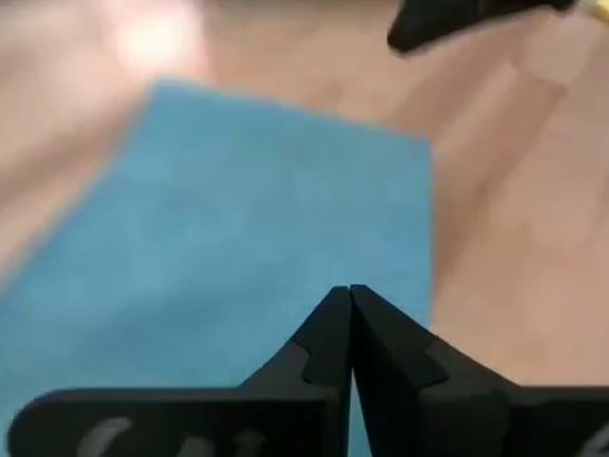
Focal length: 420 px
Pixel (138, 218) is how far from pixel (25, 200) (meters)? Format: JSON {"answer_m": 0.056}
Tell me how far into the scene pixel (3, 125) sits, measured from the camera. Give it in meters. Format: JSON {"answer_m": 0.232}
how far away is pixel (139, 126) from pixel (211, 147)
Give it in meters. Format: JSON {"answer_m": 0.045}
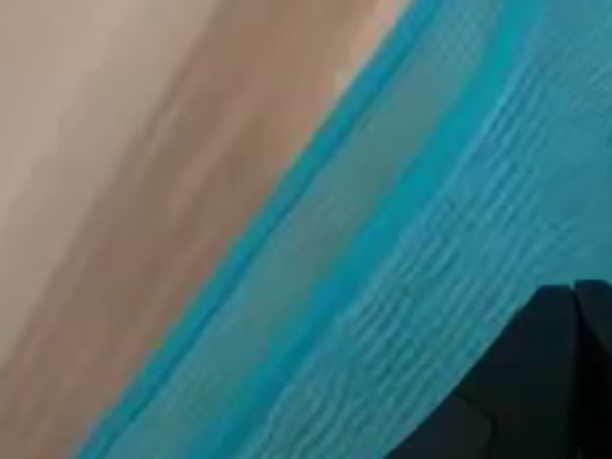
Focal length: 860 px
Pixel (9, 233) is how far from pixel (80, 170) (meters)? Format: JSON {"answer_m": 0.015}
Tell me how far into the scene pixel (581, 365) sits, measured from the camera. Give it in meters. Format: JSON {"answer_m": 0.084}
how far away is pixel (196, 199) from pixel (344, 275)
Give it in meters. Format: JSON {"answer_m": 0.029}
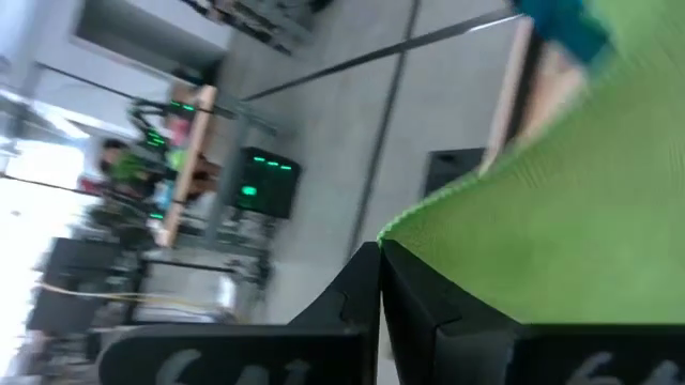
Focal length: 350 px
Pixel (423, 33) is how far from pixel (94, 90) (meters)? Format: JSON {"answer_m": 2.580}
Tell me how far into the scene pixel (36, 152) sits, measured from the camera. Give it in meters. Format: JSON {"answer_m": 2.527}
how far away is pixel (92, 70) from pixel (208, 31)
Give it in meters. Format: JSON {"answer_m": 1.650}
